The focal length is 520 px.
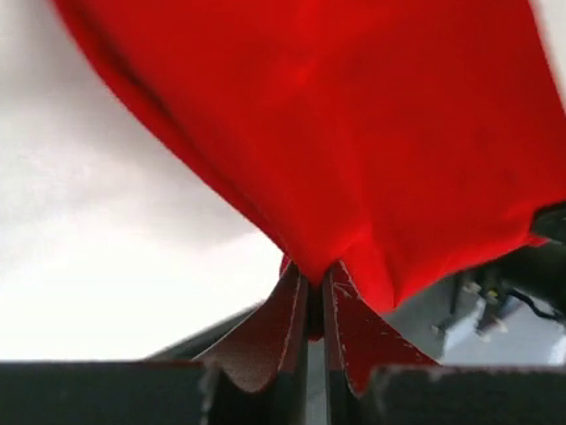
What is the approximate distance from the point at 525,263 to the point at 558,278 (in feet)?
0.121

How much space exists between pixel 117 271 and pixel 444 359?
1.324ft

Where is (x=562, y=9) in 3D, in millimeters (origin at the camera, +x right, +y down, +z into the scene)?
(264, -192, 465)

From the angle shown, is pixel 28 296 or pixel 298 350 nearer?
pixel 298 350

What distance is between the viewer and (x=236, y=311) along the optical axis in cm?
31.2

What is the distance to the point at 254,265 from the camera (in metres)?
0.309

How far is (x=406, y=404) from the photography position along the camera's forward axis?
32mm

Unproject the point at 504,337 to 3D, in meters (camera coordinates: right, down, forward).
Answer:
(0.277, 0.156, 0.626)

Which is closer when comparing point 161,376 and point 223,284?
point 161,376

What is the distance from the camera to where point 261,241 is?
0.306 m

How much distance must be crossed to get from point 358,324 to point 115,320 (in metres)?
0.192

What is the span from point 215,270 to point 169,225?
0.142ft

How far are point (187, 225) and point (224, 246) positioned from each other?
29mm

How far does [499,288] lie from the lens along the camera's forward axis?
0.521 meters

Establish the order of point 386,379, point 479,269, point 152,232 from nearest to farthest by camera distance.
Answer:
point 386,379
point 152,232
point 479,269

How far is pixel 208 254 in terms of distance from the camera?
28.3cm

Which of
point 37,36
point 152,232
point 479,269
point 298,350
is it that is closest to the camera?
point 298,350

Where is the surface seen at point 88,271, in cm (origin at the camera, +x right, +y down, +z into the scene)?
(-8.7, 2.7, 24.0)

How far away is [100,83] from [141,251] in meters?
0.082

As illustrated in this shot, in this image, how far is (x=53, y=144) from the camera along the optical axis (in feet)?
0.691

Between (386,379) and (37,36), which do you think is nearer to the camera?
(386,379)

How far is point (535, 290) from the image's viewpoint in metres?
0.473

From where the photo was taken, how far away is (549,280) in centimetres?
45.7
